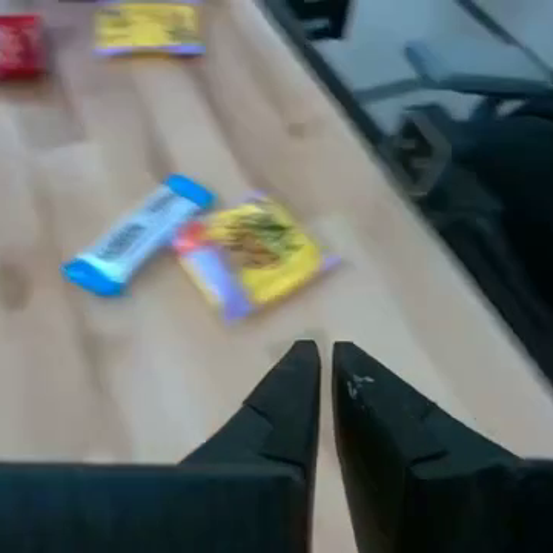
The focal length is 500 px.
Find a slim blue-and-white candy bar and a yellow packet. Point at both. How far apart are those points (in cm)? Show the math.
Slim blue-and-white candy bar: pixel (100, 269), depth ≈ 28.0 cm
Yellow packet: pixel (137, 25), depth ≈ 40.0 cm
Difference across the image ≈ 20.1 cm
Depth difference = 40.0 - 28.0 = 12.0 cm
Distance = √(difference across the image² + depth difference²) = √(20.1² + 12.0²) = 23.4 cm
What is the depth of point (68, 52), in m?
0.393
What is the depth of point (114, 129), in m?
0.352
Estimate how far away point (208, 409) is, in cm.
25.2
